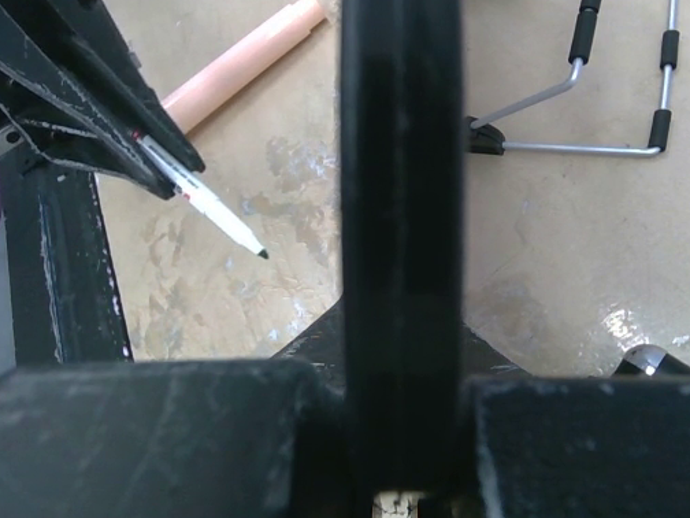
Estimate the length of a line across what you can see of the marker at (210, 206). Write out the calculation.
Physical size ~ 7.1 cm
Edge pixels: (139, 140), (266, 258)
Size in pixels = sqrt((266 - 139)**2 + (258 - 140)**2) = 173 px
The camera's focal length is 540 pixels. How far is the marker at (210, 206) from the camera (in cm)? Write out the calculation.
Distance = focal length * physical size / size in pixels = 540 * 7.1 / 173 = 22.2 cm
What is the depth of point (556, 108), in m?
0.38
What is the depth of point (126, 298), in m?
0.46
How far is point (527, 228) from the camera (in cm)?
35.3
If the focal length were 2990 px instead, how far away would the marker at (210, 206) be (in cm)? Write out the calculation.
Distance = focal length * physical size / size in pixels = 2990 * 7.1 / 173 = 122.7 cm
